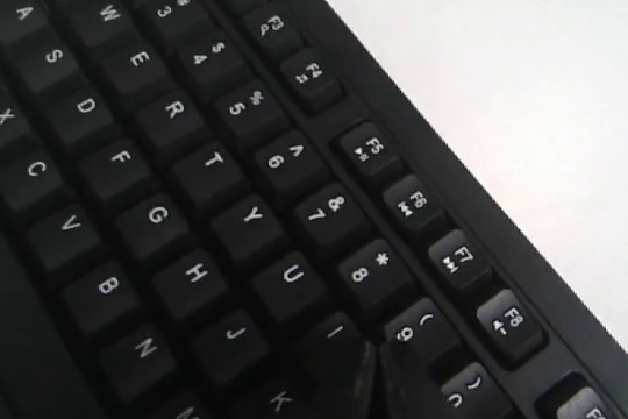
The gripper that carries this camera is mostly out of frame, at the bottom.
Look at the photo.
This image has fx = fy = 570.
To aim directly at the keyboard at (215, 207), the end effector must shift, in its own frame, up.
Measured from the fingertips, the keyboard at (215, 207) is 0.07 meters away.
